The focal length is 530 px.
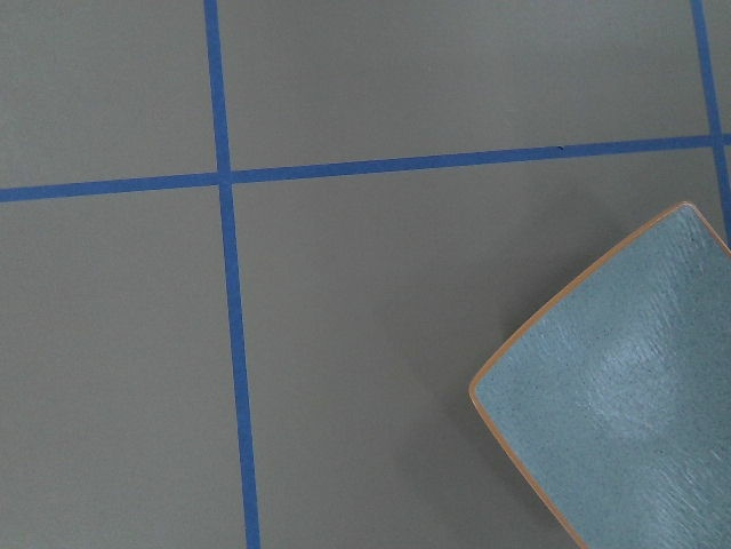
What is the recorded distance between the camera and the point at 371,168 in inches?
16.50

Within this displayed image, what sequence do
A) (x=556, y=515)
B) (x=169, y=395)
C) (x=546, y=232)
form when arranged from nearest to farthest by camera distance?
(x=556, y=515), (x=169, y=395), (x=546, y=232)

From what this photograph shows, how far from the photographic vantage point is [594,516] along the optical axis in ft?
1.145

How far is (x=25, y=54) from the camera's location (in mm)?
409

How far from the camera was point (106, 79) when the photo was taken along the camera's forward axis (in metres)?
0.411

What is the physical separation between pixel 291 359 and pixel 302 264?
7.3cm

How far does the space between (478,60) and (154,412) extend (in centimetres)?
37.4

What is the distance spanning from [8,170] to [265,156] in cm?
19.4

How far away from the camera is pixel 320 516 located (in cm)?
39.7

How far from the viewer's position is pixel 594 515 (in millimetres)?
349

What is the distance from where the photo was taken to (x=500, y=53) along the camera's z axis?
1.419ft

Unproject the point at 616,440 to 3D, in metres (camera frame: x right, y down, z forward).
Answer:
(0.171, 0.112, 0.362)

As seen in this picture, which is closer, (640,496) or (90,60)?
(640,496)

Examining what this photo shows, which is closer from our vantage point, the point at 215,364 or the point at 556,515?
the point at 556,515

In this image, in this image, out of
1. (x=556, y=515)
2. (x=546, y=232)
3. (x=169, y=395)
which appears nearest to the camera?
(x=556, y=515)

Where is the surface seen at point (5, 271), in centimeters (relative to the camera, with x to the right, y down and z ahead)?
(-27.0, -0.4, 39.6)

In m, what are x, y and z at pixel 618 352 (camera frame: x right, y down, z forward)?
(0.177, 0.053, 0.371)

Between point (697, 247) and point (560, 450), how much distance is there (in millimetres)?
170

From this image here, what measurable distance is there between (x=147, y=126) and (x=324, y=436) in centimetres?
27.4

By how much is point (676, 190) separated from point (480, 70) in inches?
7.42

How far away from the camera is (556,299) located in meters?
0.357

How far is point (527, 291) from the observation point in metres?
0.418

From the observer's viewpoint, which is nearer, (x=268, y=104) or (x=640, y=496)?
(x=640, y=496)
